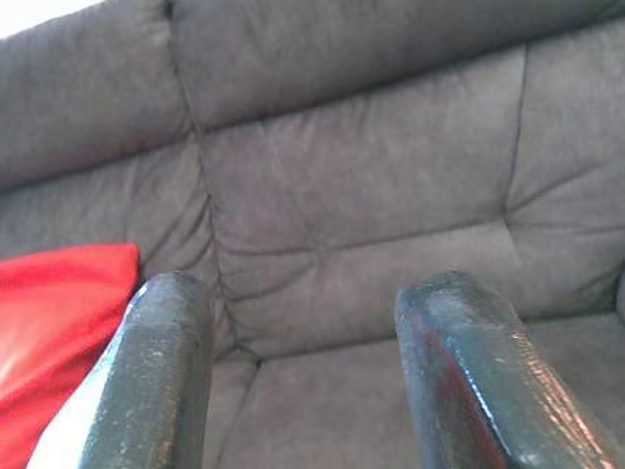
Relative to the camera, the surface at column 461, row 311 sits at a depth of 3.1 in.
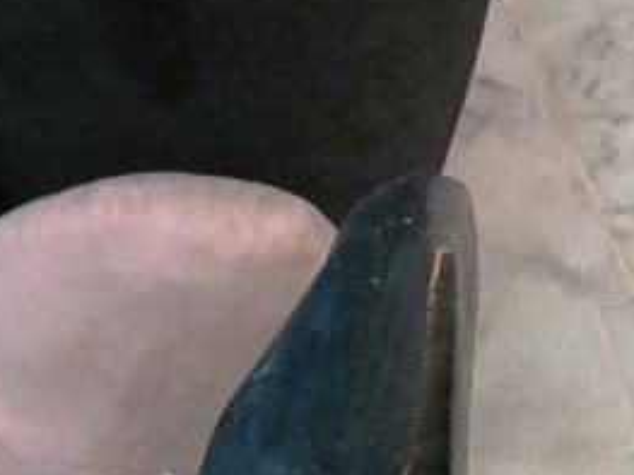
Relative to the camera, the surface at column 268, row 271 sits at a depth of 12.8 in.
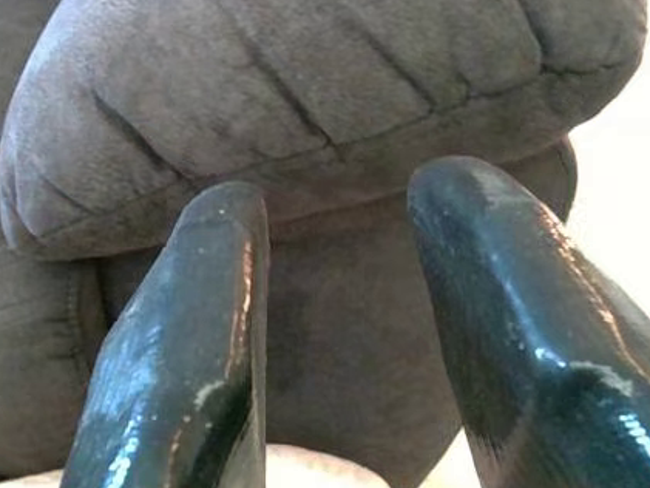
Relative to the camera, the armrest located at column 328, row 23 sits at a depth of 7.7 in.
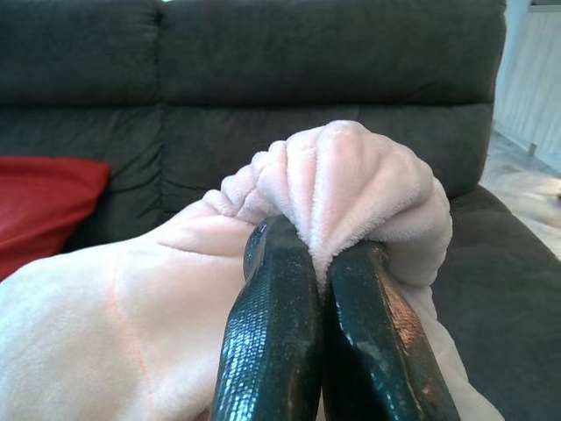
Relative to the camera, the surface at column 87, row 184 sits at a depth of 29.8 in.
